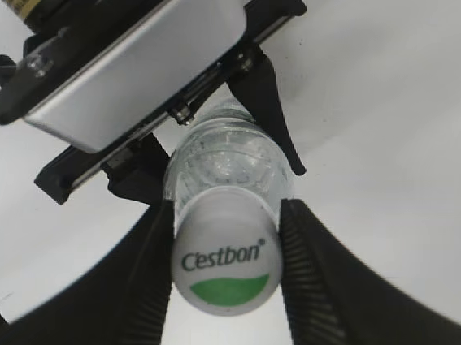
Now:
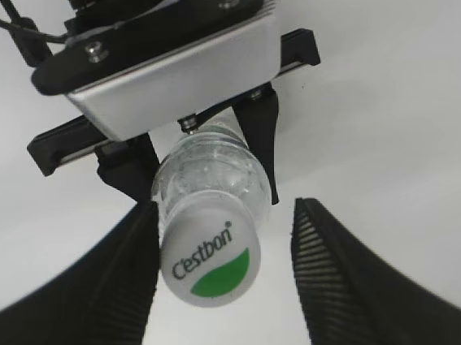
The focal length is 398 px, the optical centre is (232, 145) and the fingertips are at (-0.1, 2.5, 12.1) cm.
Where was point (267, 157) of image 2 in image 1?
[279, 129]
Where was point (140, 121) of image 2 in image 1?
[108, 124]
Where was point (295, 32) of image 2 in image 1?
out of view
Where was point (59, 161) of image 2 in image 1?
[70, 187]
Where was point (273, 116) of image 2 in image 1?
[272, 83]
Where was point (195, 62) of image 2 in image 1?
[144, 43]
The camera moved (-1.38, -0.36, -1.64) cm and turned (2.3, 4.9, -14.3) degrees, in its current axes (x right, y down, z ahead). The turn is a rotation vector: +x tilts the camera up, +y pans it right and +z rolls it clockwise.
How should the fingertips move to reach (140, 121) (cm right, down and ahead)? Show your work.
In image 1: (108, 124)
Lens distortion: small
Corrected for the turn = (108, 124) rotated by (-2.3, -4.9, 14.3) degrees = (78, 104)
Disparity in x = 78 - 140 = -62 px
Pixels from centre = 78 - 232 = -154 px
Depth = (focal length * move right - pixels from centre * move ahead) / disparity = (398 * (-1.38) - (-154) * (-1.64)) / (-62) = (-549.24 - 252.56) / (-62) = -801.8 / (-62) = 12.9 cm
Right of the camera = (x - centre x) * depth / focal length = (140 - 232) * 12.9 / 398 = -3.0 cm
Down from the camera = (y - centre y) * depth / focal length = (121 - 145) * 12.9 / 398 = -0.8 cm
From the fingertips = (right, down, depth) - fingertips = (-3.0, -0.8, 12.9) - (-0.1, 2.5, 12.1) = (-2.9, -3.3, 0.8) cm
Is that point where the fingertips would close? no
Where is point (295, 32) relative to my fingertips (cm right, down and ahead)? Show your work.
In image 1: out of view, so can't triangulate
Depth: about 21.5 cm
Right of the camera = (x - centre x) * depth / focal length = (295 - 232) * 21.5 / 398 = 3.4 cm
Down from the camera = (y - centre y) * depth / focal length = (32 - 145) * 21.5 / 398 = -6.1 cm
From the fingertips = (right, down, depth) - fingertips = (3.4, -6.1, 21.5) - (-0.1, 2.5, 12.1) = (3.5, -8.6, 9.4) cm
Is that point where the fingertips would close? no
